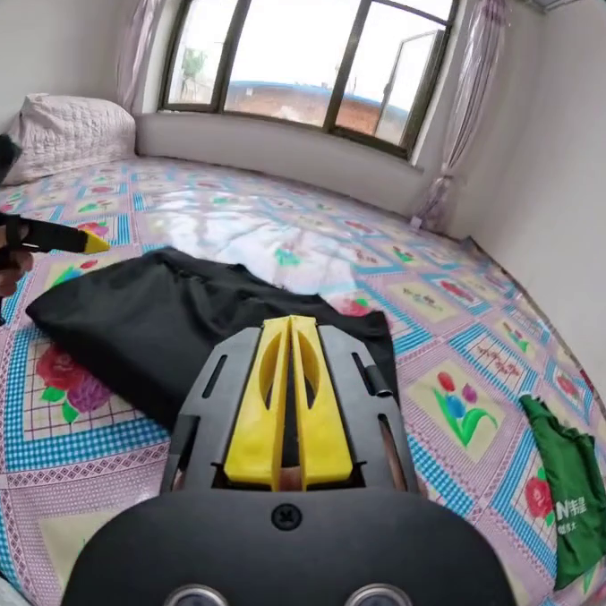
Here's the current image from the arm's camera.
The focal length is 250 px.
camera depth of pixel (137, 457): 209 mm
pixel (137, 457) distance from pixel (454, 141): 2155 mm
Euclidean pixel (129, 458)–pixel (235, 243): 583 mm
